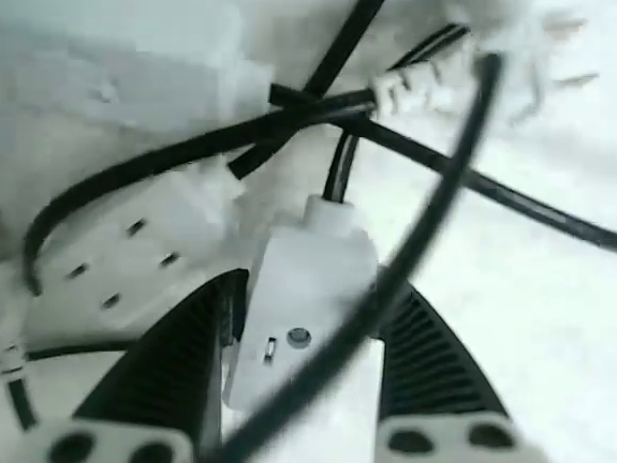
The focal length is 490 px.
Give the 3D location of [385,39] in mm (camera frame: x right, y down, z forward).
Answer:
(21, -52, 130)

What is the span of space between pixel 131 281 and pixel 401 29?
0.104 meters

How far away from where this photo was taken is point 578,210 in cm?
15.0

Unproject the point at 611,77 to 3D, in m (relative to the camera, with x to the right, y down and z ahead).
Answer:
(0.082, -0.042, 0.132)

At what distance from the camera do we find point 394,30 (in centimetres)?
12.9

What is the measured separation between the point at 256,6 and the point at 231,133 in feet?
0.115

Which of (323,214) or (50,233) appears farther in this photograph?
(50,233)

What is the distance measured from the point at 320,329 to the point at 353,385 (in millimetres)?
73

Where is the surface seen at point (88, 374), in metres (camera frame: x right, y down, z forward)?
(-0.084, 0.055, 0.188)

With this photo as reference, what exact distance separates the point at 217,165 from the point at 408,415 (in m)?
0.080

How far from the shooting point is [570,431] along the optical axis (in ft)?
0.630

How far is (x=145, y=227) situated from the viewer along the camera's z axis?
135 millimetres

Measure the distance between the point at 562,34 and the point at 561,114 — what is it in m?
0.021

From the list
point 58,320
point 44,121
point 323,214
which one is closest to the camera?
point 323,214

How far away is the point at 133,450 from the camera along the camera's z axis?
7.2 cm

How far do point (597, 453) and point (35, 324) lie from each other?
21.9 centimetres

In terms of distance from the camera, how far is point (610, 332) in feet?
0.559

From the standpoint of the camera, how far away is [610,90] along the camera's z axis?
134 millimetres

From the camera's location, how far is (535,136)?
0.462ft

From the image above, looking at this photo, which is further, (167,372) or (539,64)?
(539,64)

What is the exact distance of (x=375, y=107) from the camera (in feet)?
0.399

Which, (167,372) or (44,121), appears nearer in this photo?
(167,372)

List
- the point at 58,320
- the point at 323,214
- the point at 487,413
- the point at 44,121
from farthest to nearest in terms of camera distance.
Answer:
the point at 58,320 > the point at 44,121 > the point at 323,214 > the point at 487,413
